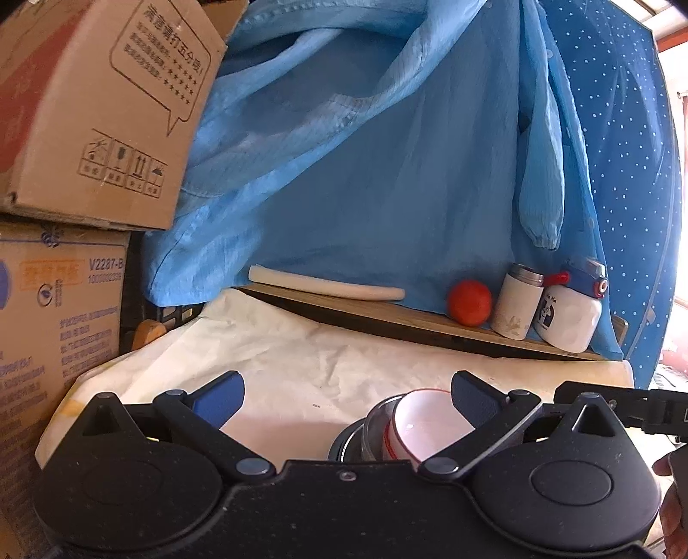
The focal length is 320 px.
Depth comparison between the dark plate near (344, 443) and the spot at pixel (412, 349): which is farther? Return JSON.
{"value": "spot at pixel (412, 349)"}

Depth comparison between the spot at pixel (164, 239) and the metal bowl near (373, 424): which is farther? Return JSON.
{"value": "spot at pixel (164, 239)"}

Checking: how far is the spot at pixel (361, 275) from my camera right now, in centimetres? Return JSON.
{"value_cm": 50.3}

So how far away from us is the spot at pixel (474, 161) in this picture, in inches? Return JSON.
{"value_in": 16.9}

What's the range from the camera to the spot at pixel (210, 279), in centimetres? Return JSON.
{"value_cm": 37.0}

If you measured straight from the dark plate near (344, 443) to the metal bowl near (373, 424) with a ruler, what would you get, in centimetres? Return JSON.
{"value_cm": 3.0}

